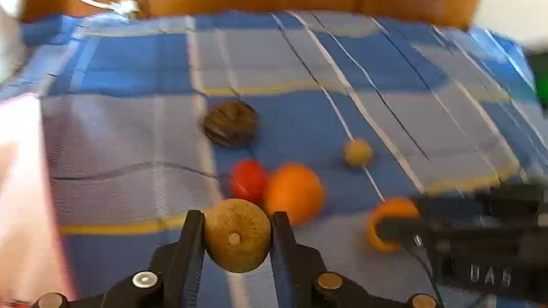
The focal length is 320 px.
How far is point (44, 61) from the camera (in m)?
0.353
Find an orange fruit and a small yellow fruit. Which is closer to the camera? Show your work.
Orange fruit: at (295, 191), depth: about 19.4 cm
Small yellow fruit: at (358, 151), depth: about 24.7 cm
Compare the depths: 19.4 < 24.7
Answer: orange fruit
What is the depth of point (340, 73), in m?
0.366
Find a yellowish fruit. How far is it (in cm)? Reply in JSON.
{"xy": [236, 228], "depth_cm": 10.2}
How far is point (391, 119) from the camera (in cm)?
30.8
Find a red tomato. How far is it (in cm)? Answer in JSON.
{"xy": [247, 182], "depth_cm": 21.5}
